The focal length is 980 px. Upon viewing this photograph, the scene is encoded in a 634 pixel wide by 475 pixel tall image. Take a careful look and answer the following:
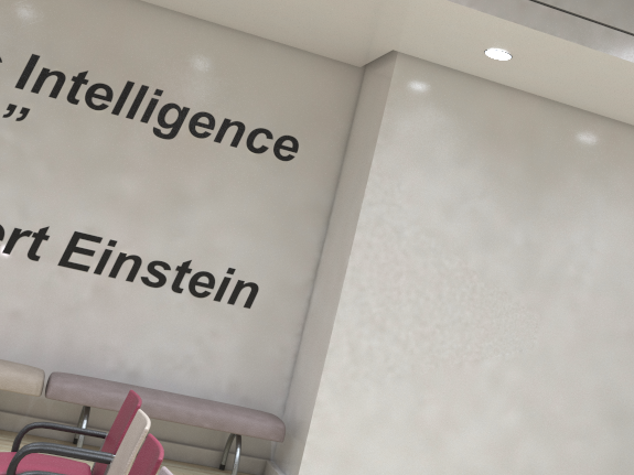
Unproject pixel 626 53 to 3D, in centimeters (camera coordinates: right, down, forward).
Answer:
(201, -120, 627)

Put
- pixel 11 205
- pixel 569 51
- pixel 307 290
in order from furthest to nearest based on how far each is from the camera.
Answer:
pixel 307 290 > pixel 11 205 > pixel 569 51

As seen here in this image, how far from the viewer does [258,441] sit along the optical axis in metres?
8.12

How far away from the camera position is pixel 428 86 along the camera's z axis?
756 cm

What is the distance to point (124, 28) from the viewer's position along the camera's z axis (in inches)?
308

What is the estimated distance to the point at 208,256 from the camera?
8005 mm

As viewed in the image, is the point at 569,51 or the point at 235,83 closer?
the point at 569,51

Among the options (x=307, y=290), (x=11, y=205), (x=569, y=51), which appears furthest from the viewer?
(x=307, y=290)

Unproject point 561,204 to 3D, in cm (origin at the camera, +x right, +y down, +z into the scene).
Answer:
(199, -27, 787)

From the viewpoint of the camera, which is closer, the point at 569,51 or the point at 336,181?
the point at 569,51

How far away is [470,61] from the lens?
721 centimetres

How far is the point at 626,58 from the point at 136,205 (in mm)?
3904

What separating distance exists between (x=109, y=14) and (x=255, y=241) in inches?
84.7

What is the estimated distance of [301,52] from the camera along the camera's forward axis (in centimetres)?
818

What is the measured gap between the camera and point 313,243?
27.0 ft

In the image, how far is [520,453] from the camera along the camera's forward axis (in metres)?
7.79

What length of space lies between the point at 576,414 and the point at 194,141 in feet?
12.5

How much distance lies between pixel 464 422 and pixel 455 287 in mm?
1070

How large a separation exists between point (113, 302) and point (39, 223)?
841 millimetres

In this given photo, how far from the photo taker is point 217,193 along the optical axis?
8021 mm

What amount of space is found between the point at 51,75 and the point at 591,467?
535 centimetres

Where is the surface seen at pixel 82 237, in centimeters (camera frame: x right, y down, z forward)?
(-185, 0, 776)

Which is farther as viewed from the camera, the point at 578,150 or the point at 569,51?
the point at 578,150
